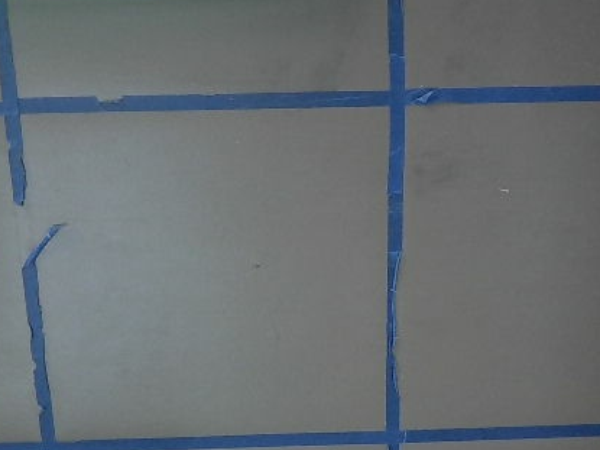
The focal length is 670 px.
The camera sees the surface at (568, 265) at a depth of 17.8 in.
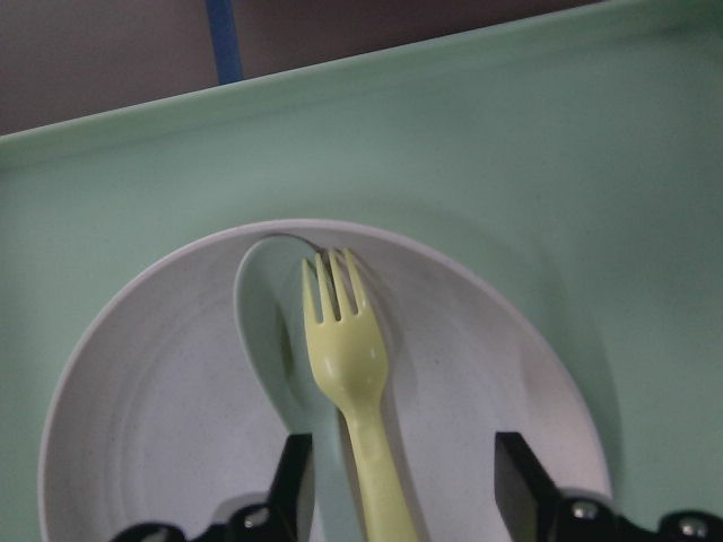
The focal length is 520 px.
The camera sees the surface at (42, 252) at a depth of 8.7 in.
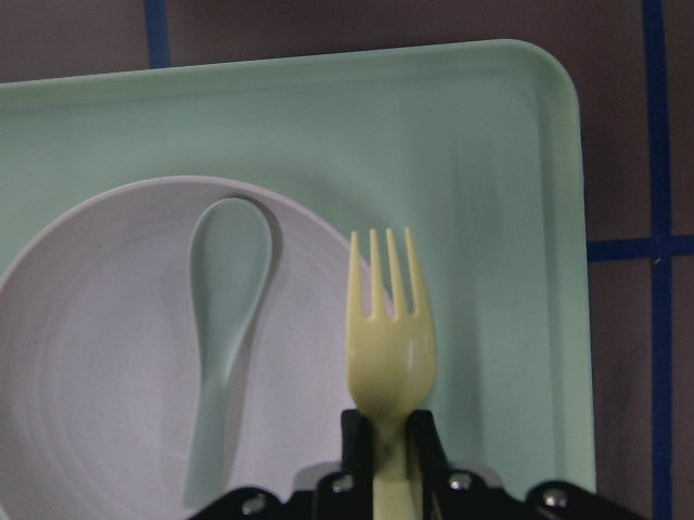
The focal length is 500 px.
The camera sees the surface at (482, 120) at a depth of 9.6 in.
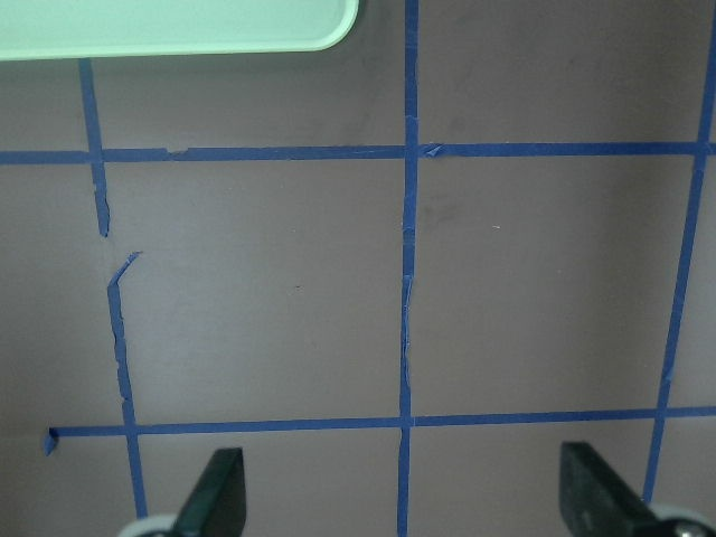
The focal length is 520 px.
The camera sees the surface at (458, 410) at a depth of 18.6 in.
